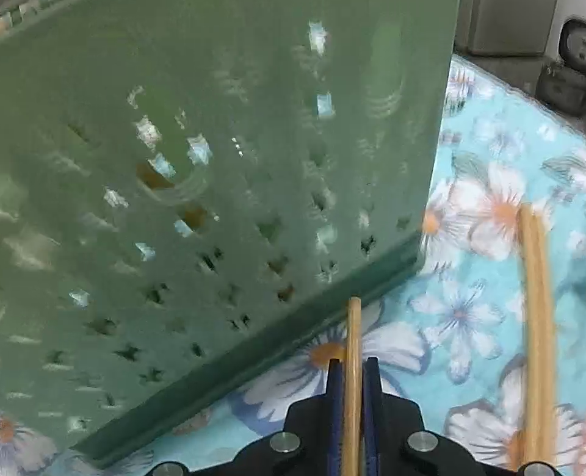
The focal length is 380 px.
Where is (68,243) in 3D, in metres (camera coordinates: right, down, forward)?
(-0.050, 0.000, 0.073)

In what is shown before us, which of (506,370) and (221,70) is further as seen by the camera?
(506,370)

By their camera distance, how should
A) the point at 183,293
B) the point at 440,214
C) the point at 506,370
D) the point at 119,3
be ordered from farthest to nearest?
the point at 440,214
the point at 506,370
the point at 183,293
the point at 119,3

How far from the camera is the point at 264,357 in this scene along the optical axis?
0.14 meters

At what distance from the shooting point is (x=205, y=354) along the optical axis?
0.12 meters

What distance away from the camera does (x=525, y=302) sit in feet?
0.49

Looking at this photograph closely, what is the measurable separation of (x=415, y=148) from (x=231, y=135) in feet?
0.22

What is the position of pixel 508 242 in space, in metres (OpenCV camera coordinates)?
(0.114, 0.000, 0.177)

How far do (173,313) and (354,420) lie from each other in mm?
63

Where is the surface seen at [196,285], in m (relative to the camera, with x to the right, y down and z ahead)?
(-0.028, 0.013, 0.105)

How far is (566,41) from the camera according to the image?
116.3 centimetres

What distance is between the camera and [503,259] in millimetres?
169

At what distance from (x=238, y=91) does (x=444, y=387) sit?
127 mm

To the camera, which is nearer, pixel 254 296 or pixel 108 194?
pixel 108 194

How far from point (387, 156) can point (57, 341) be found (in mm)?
112

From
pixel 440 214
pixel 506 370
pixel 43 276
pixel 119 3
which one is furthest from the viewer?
pixel 440 214

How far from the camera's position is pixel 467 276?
165 mm

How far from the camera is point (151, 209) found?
0.08m

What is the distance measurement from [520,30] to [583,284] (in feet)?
6.86

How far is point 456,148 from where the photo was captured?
229 mm

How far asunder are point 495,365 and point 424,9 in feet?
0.44

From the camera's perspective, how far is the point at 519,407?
4.67 inches

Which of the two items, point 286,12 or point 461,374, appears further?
point 461,374
